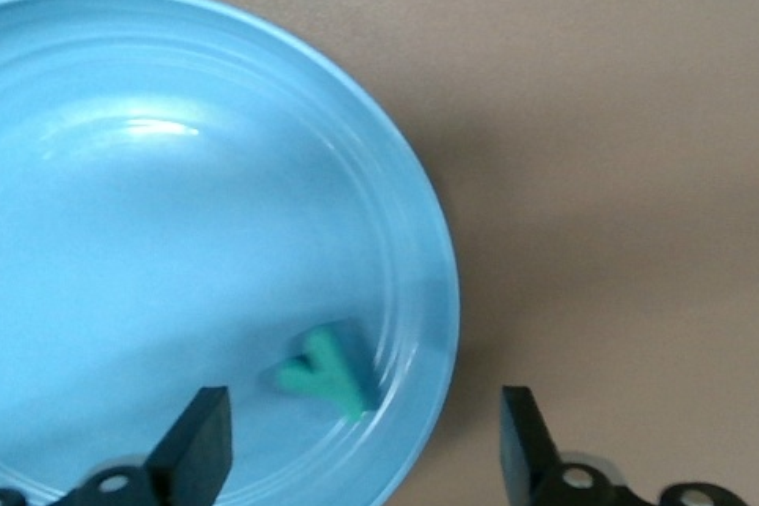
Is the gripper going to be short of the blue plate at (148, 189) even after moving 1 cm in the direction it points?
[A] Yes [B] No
[A] Yes
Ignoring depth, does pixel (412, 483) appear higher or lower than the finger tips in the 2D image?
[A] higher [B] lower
[B] lower
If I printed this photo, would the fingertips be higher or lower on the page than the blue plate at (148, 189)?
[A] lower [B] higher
[A] lower
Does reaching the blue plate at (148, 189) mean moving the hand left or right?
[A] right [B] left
[B] left
